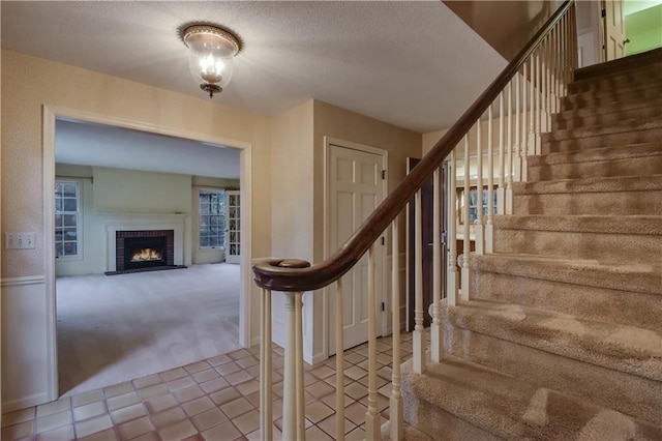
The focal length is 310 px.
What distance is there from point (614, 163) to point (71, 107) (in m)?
3.52

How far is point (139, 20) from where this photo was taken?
1.64 meters

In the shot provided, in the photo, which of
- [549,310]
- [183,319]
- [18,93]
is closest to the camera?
[549,310]

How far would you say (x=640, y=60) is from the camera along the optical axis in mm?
2898

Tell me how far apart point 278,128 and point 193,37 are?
4.58ft

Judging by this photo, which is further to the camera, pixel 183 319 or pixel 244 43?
pixel 183 319

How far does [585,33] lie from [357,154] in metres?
3.55

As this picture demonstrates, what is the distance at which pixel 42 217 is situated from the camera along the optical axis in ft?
6.75

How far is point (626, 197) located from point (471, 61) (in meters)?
1.22

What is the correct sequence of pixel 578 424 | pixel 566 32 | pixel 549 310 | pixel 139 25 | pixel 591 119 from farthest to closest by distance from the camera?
pixel 566 32 → pixel 591 119 → pixel 139 25 → pixel 549 310 → pixel 578 424

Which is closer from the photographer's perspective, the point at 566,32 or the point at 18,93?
the point at 18,93

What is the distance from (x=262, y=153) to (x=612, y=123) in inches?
113

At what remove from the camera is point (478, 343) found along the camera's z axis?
1305 mm

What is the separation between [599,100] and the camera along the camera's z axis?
102 inches

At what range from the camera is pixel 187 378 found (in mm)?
2420

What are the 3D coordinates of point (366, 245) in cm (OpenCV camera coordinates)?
(12, 8, 101)

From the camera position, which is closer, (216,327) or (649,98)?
(649,98)

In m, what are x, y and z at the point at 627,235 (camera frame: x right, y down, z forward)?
(1.34, 0.07, 1.40)

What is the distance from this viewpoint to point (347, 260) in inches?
37.7

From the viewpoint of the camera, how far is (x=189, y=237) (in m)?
7.84

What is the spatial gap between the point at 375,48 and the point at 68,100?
6.97 feet

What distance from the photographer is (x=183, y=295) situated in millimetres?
4852

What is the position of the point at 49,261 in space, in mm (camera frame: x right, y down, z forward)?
(-1903, 276, 2086)
